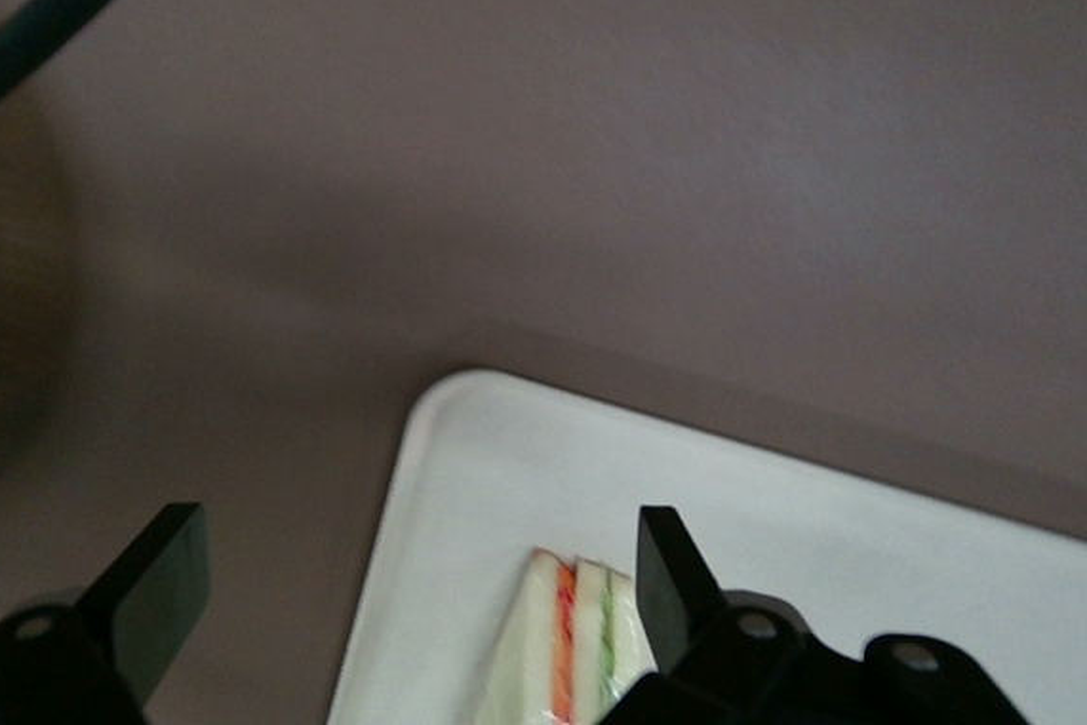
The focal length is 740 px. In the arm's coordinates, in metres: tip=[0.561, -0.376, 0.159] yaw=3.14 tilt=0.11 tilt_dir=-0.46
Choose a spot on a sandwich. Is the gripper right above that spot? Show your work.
Sandwich: at (583, 646)
Going straight down, the gripper lands at: (488, 357)
Offset right in the image ≈ 0.040 m
Offset up in the image ≈ -0.120 m
Image right, in the arm's axes = (cos(yaw), sin(yaw)) = (cos(3.14), sin(3.14)) = (-1.000, 0.002)
Image up, in the arm's axes = (-sin(yaw), cos(yaw)) = (-0.002, -1.000)
Move = offset right × image right + offset up × image up = 0.040 × (-1.000, 0.002) + (-0.120) × (-0.002, -1.000) = (-0.040, 0.120) m
Target = tip + move = (0.561, -0.376) + (-0.040, 0.120) = (0.521, -0.256) m
Distance to move = √((-0.040)² + 0.120²) = 0.126 m
Lined up (within 0.02 m)? 0.126 ≥ 0.02, so no
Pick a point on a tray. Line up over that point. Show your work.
Tray: at (821, 526)
Going straight down, the gripper lands at: (488, 357)
Offset right in the image ≈ 0.141 m
Offset up in the image ≈ -0.072 m
Image right, in the arm's axes = (cos(yaw), sin(yaw)) = (cos(3.14), sin(3.14)) = (-1.000, 0.002)
Image up, in the arm's axes = (-sin(yaw), cos(yaw)) = (-0.002, -1.000)
Move = offset right × image right + offset up × image up = 0.141 × (-1.000, 0.002) + (-0.072) × (-0.002, -1.000) = (-0.141, 0.072) m
Target = tip + move = (0.561, -0.376) + (-0.141, 0.072) = (0.420, -0.304) m
Distance to move = √((-0.141)² + 0.072²) = 0.158 m
Already lined up (within 0.02 m)? 0.158 ≥ 0.02, so no
